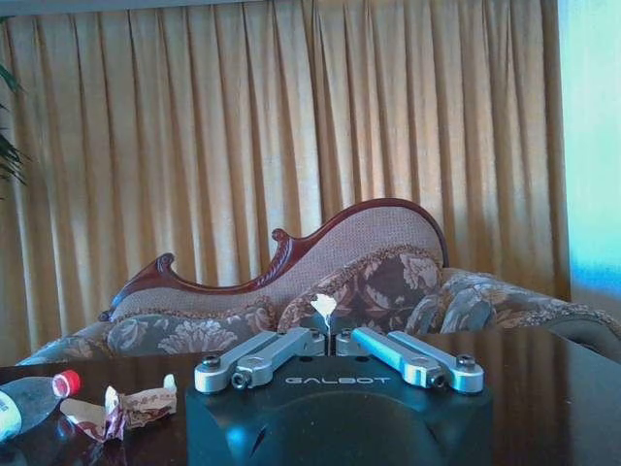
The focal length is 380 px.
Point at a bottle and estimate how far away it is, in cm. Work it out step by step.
Location: (29, 397)
Edge pixels: (29, 377), (43, 420)
Span in the image = √((43 − 29)² + (420 − 377)²) = 45 px
Actual span ≈ 5.5 cm
Distance = focal length × actual span ÷ span in the image = 380 × 5.5 ÷ 45 = 46.4 cm
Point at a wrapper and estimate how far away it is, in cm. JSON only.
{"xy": [131, 405], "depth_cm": 45.2}
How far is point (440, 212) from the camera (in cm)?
241.0
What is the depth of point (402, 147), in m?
2.41
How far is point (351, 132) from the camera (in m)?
2.39
